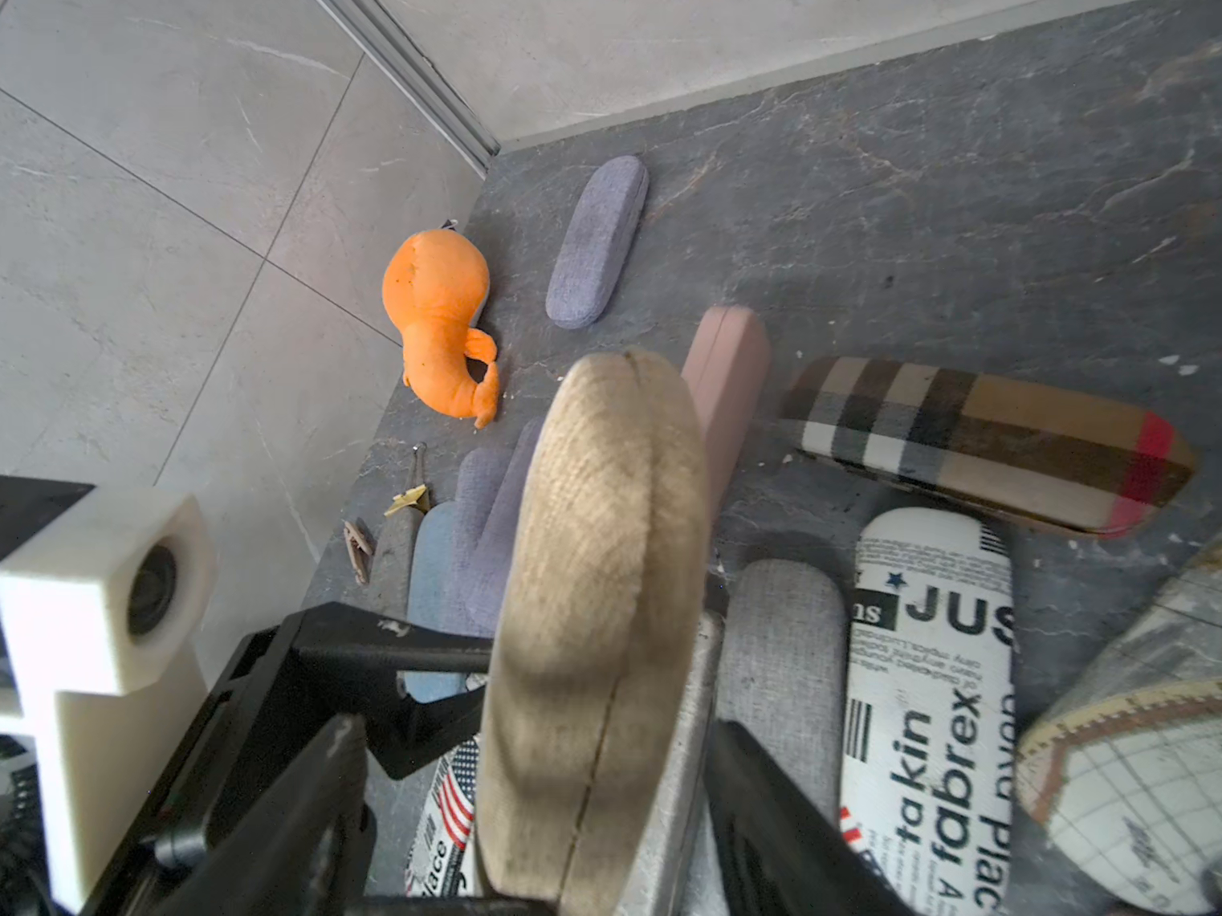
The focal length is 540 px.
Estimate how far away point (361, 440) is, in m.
0.734
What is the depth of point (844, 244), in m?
0.365
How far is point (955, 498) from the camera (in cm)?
26.5
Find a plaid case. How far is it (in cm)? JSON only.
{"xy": [1076, 462], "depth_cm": 22.9}
